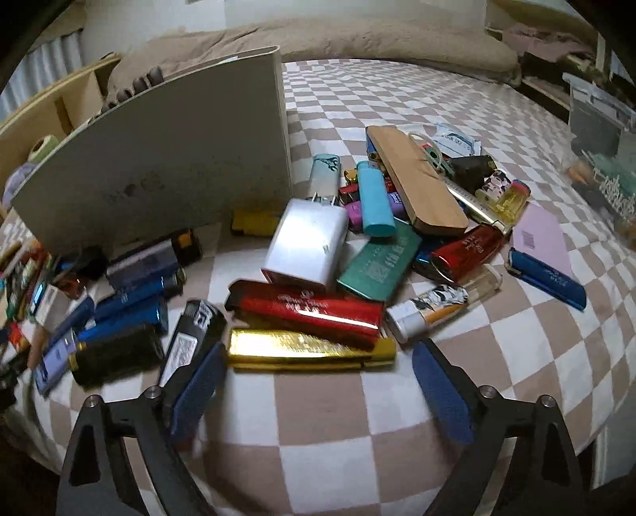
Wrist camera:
From where this photo was taken, how far away is the surface at (266, 143)? (Unit: cm) -> The distance from the camera to the surface at (266, 143) is 13.3 centimetres.
Which is farther from the spot the photo was taken from, the surface at (509, 325) or the surface at (339, 478)? -> As for the surface at (509, 325) and the surface at (339, 478), the farther away is the surface at (509, 325).
distance from camera to the surface at (233, 97)? (Unit: cm) -> The surface at (233, 97) is at a depth of 10.3 centimetres.
